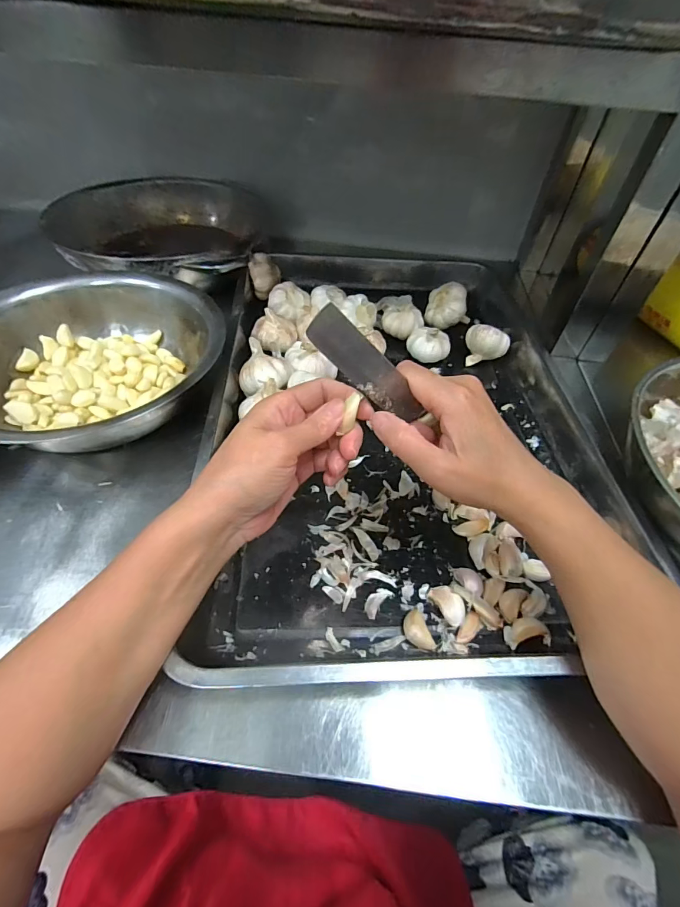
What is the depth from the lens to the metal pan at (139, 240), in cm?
61.9
